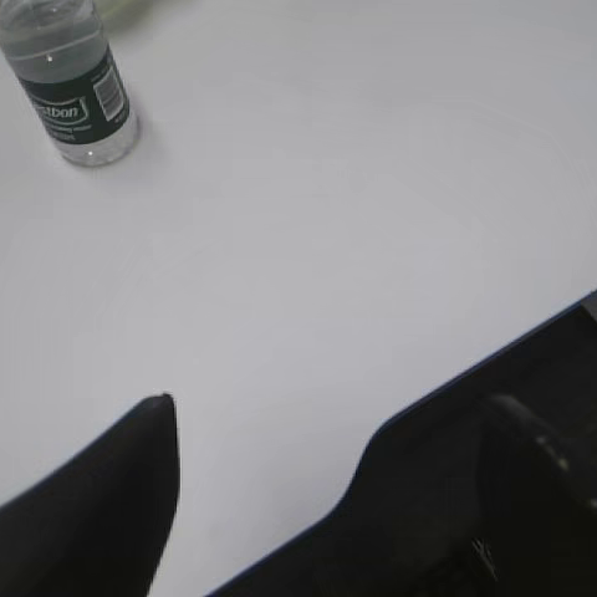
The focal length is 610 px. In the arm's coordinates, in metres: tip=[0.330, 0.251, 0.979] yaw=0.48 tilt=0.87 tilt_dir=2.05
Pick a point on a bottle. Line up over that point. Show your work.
Bottle: at (54, 42)
Going straight down, the gripper lands at: (312, 553)
Gap right in the picture ~ -0.148 m
Gap up in the picture ~ 0.251 m
Picture right, in the arm's axes = (cos(yaw), sin(yaw)) = (cos(0.48), sin(0.48)) = (0.887, 0.462)
Picture up, in the arm's axes = (-sin(yaw), cos(yaw)) = (-0.462, 0.887)
Move = gap right * picture right + gap up * picture up = -0.148 * (0.887, 0.462) + 0.251 * (-0.462, 0.887) = (-0.247, 0.154) m
New position = tip + move = (0.330, 0.251) + (-0.247, 0.154) = (0.083, 0.405) m
Length of the move = sqrt((-0.247)**2 + 0.154**2) = 0.291 m
Lined up to begin with (within 0.02 m)? 0.291 >= 0.02, so no
